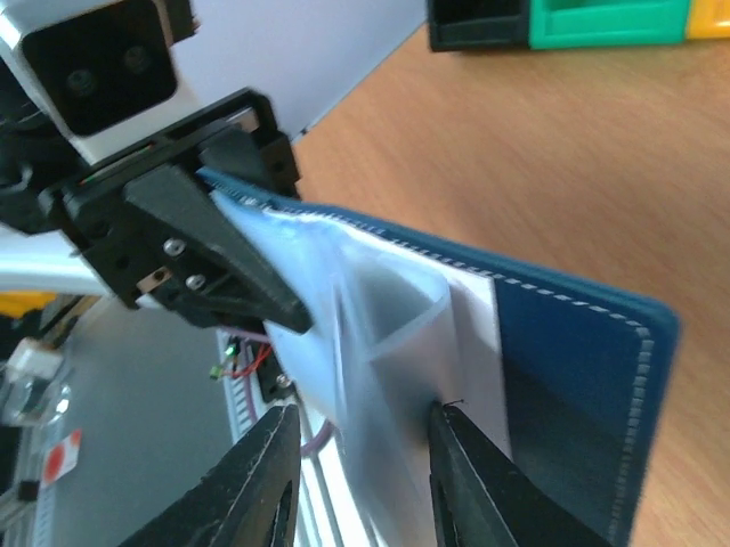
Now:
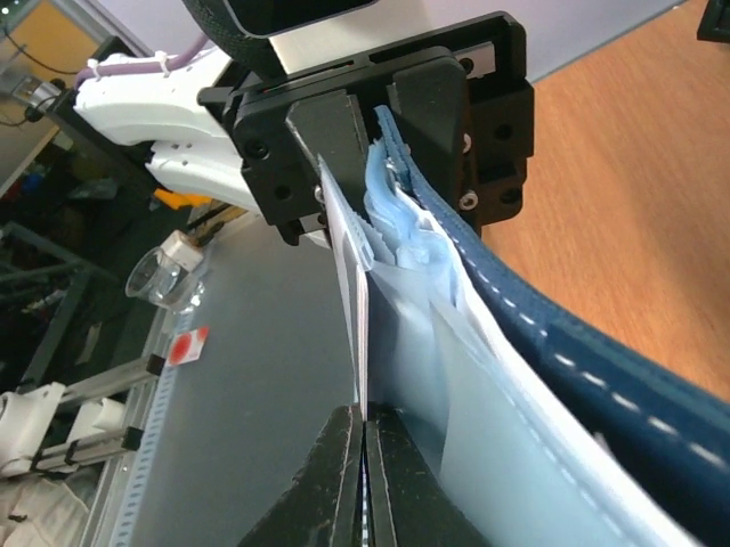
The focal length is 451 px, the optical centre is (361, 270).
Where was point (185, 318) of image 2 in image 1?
[54, 428]
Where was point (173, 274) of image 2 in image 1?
[27, 386]
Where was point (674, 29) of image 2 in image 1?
[419, 47]
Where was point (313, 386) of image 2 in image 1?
[194, 449]
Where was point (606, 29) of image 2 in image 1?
[377, 56]
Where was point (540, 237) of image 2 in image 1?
hidden
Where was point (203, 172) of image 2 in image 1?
[7, 268]
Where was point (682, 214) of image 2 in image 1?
[455, 192]
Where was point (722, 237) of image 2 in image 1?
[485, 202]
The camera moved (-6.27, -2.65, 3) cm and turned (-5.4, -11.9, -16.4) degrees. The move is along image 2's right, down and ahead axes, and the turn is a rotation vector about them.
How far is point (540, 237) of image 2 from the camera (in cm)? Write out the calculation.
Same point in image 1: hidden, so can't triangulate
Depth ≈ 42.3 cm
